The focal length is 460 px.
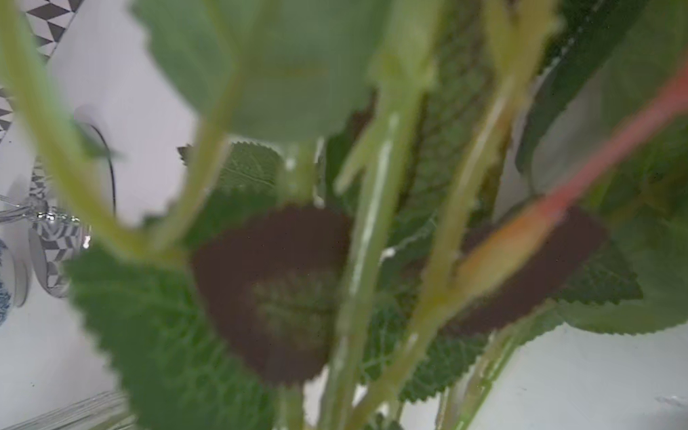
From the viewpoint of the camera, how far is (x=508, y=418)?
0.160 m

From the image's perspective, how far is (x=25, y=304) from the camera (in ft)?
1.332

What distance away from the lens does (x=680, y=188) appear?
0.446ft

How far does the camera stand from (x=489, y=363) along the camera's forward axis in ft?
0.526

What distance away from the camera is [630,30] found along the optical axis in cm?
13.9

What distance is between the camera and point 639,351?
14.4 cm

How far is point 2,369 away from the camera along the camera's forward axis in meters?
0.436

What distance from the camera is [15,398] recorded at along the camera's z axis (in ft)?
1.337
